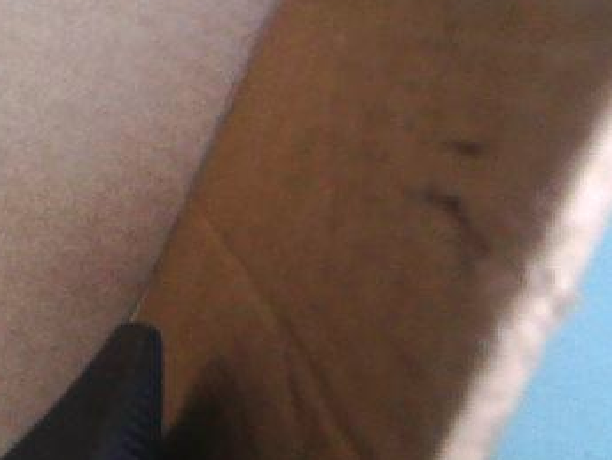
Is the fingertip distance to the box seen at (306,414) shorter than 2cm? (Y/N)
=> N
